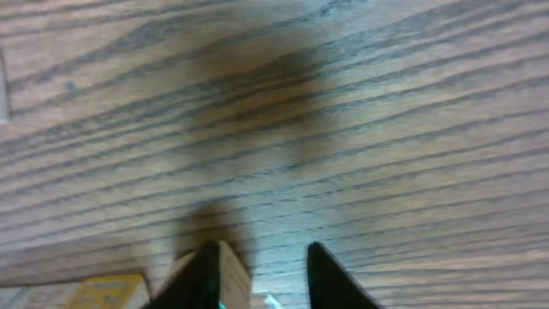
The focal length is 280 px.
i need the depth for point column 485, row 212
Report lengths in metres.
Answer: I'd estimate 0.122 m.
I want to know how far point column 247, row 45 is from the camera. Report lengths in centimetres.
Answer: 10.3 cm.
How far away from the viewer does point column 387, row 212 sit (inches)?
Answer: I'd say 4.9 in.
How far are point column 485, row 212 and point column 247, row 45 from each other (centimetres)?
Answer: ~12.5 cm
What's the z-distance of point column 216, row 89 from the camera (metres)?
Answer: Maybe 0.108 m.
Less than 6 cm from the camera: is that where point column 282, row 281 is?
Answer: no
